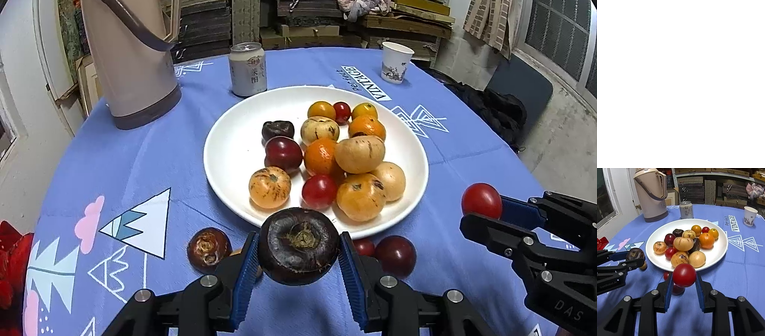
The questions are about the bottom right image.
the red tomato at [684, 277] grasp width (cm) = 3
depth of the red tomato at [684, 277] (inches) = 4
